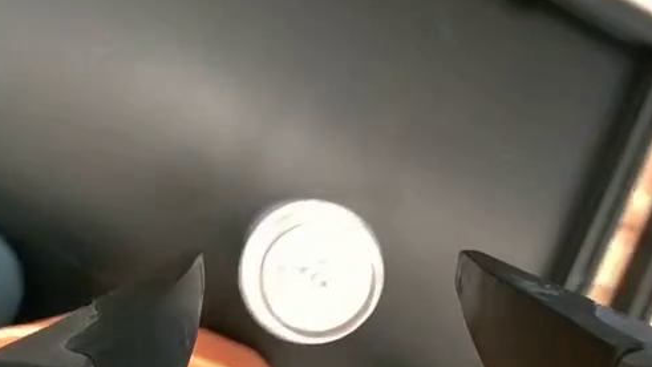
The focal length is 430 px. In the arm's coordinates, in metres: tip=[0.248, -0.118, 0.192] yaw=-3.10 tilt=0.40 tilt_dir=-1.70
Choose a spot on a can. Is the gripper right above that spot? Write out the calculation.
Can: pixel (312, 271)
Going straight down, the gripper lands at: (299, 245)
Offset right in the image ≈ 0.006 m
Offset up in the image ≈ -0.011 m
Image right, in the arm's axes = (cos(yaw), sin(yaw)) = (cos(-3.10), sin(-3.10)) = (-0.999, -0.042)
Image up, in the arm's axes = (-sin(yaw), cos(yaw)) = (0.042, -0.999)
Move = offset right × image right + offset up × image up = 0.006 × (-0.999, -0.042) + (-0.011) × (0.042, -0.999) = (-0.006, 0.011) m
Goal = tip + move = (0.248, -0.118) + (-0.006, 0.011) = (0.242, -0.107) m
Distance to move = √((-0.006)² + 0.011²) = 0.013 m
Lined up (within 0.02 m)? 0.013 < 0.02, so yes
